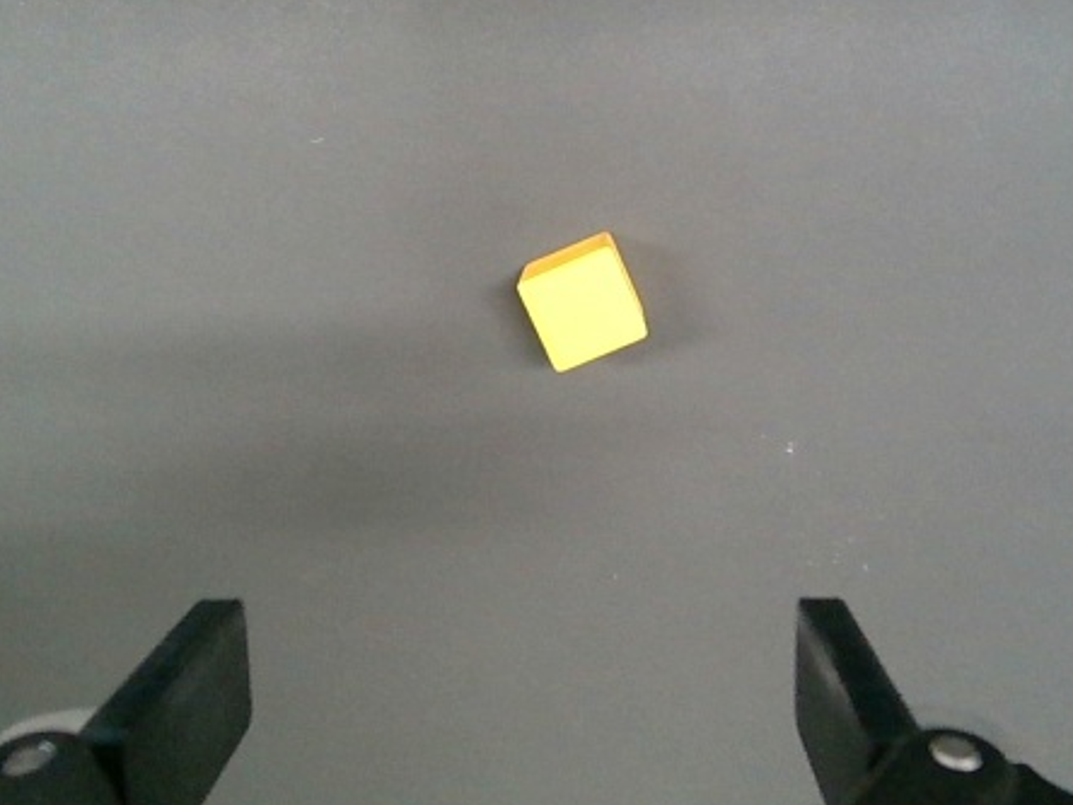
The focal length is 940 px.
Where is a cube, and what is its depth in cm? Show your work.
Location: (583, 305)
Edges: (529, 326), (633, 281)
Span in the image = sqrt((633 - 529)^2 + (326 - 281)^2) = 113 px
Physical span: about 5.6 cm
Distance = focal length * physical span / span in the image = 940 * 5.6 / 113 = 46.6 cm
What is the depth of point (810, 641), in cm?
13.8
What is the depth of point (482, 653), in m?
0.565
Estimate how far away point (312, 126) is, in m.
0.495
